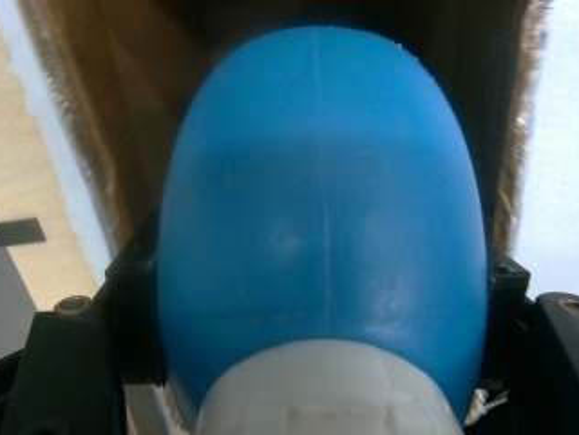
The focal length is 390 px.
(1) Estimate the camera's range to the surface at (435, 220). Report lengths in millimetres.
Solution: 70 millimetres.
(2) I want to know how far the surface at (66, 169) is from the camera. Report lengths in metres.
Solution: 0.263 metres.
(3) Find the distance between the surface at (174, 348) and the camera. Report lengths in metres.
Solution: 0.070 metres.
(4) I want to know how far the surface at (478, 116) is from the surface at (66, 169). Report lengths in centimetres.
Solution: 26.8 centimetres.
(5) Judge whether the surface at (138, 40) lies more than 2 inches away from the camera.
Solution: Yes.
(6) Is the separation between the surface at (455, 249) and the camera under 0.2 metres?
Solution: Yes.
